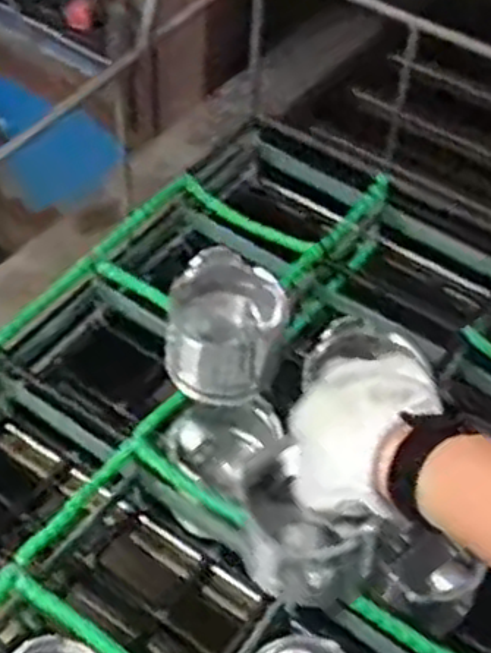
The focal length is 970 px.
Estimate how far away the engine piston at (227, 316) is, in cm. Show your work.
Edge pixels: (225, 246), (225, 405)
Real span: about 12.7 cm
Span in the image = 405 - 246 = 159 px
Depth = focal length * real span / span in the image = 970 * 12.7 / 159 = 77.5 cm
